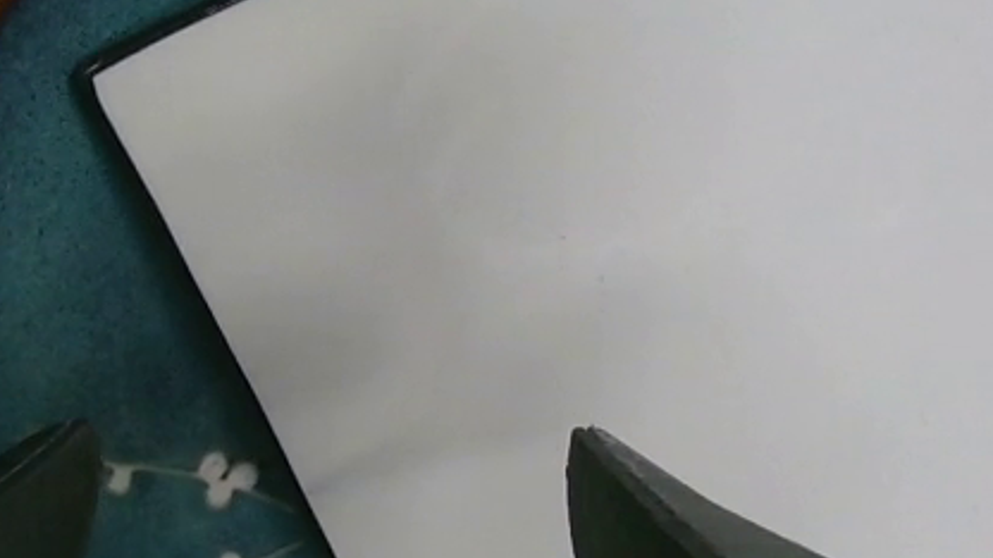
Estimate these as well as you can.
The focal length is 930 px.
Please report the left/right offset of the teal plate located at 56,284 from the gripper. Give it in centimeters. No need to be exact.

left 5 centimeters

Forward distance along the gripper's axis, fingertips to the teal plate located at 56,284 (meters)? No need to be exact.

0.04 meters

